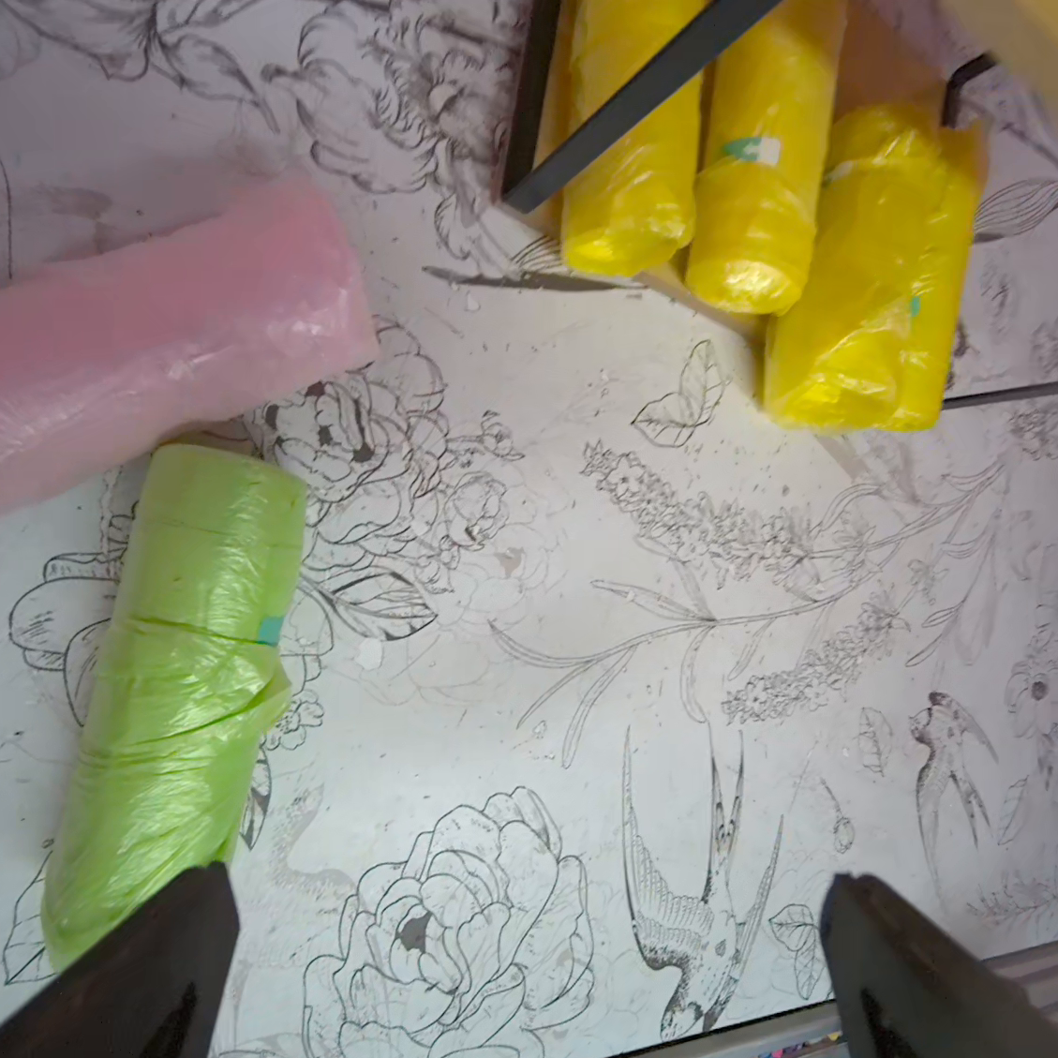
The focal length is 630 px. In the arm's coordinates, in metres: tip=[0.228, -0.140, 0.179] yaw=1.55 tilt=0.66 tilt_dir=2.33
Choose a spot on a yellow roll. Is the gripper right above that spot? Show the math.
Yellow roll: pixel (629, 201)
Going straight down, the gripper lands at: (319, 681)
Offset right in the picture ≈ 0.102 m
Offset up in the picture ≈ 0.170 m
Picture right, in the arm's axes = (cos(yaw), sin(yaw)) = (cos(1.55), sin(1.55)) = (0.021, 1.000)
Picture up, in the arm's axes = (-sin(yaw), cos(yaw)) = (-1.000, 0.021)
Move = offset right × picture right + offset up × picture up = 0.102 × (0.021, 1.000) + 0.170 × (-1.000, 0.021) = (-0.168, 0.106) m
Goal = tip + move = (0.228, -0.140) + (-0.168, 0.106) = (0.060, -0.034) m
Length of the move = √((-0.168)² + 0.106²) = 0.199 m
Lined up (within 0.02 m)? 0.199 ≥ 0.02, so no
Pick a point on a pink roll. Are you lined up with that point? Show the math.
Pink roll: pixel (22, 388)
Going straight down, the gripper lands at: (319, 681)
Offset right in the picture ≈ -0.083 m
Offset up in the picture ≈ 0.090 m
Picture right, in the arm's axes = (cos(yaw), sin(yaw)) = (cos(1.55), sin(1.55)) = (0.021, 1.000)
Picture up, in the arm's axes = (-sin(yaw), cos(yaw)) = (-1.000, 0.021)
Move = offset right × picture right + offset up × picture up = -0.083 × (0.021, 1.000) + 0.090 × (-1.000, 0.021) = (-0.092, -0.081) m
Goal = tip + move = (0.228, -0.140) + (-0.092, -0.081) = (0.136, -0.221) m
Length of the move = √((-0.092)² + (-0.081)²) = 0.123 m
Lined up (within 0.02 m)? 0.123 ≥ 0.02, so no
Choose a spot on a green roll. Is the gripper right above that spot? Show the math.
Green roll: pixel (191, 681)
Going straight down, the gripper lands at: (319, 681)
Offset right in the picture ≈ -0.044 m
Offset up in the picture ≈ 0.014 m
Picture right, in the arm's axes = (cos(yaw), sin(yaw)) = (cos(1.55), sin(1.55)) = (0.021, 1.000)
Picture up, in the arm's axes = (-sin(yaw), cos(yaw)) = (-1.000, 0.021)
Move = offset right × picture right + offset up × picture up = -0.044 × (0.021, 1.000) + 0.014 × (-1.000, 0.021) = (-0.015, -0.044) m
Goal = tip + move = (0.228, -0.140) + (-0.015, -0.044) = (0.213, -0.184) m
Length of the move = √((-0.015)² + (-0.044)²) = 0.046 m
Lined up (within 0.02 m)? 0.046 ≥ 0.02, so no
